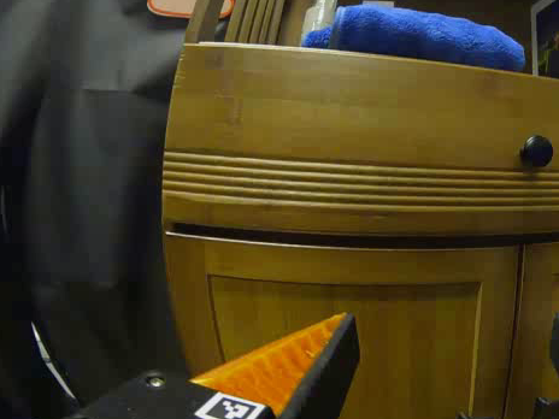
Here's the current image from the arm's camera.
Question: Point (476, 178) is how far from the camera?
Answer: Roughly 23.6 cm from the viewpoint.

Question: How far is point (186, 163) from me, looking through this camera?
Answer: Looks like 25.6 cm.

Question: Check: point (146, 173) nearer than 100 cm to camera? Write 1 for yes and 0 for no.
Answer: 1

